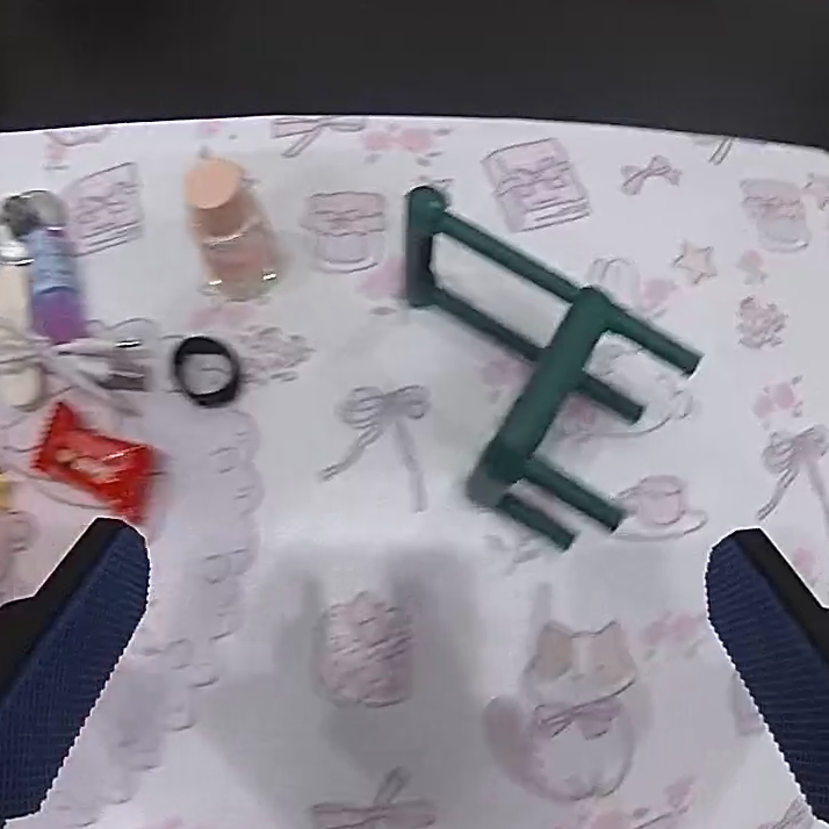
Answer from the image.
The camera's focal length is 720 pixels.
Question: Depth reading at the small peach-capped bottle at pixel (230, 230) in centimetres?
Answer: The distance between the camera and the small peach-capped bottle at pixel (230, 230) comes out to 23.1 cm.

Question: Depth reading at the green toy chair at pixel (541, 369) in centimetres?
Answer: The distance between the camera and the green toy chair at pixel (541, 369) comes out to 19.3 cm.

Question: I'm about to grab the small peach-capped bottle at pixel (230, 230). How wide is it in centimetres?
Answer: Measured across, the small peach-capped bottle at pixel (230, 230) comes to 2.5 cm.

Question: In the actual world, the green toy chair at pixel (541, 369) is how far from the small peach-capped bottle at pixel (230, 230) in centimetres?
Answer: The 3D distance between the green toy chair at pixel (541, 369) and the small peach-capped bottle at pixel (230, 230) comes to 11.3 cm.

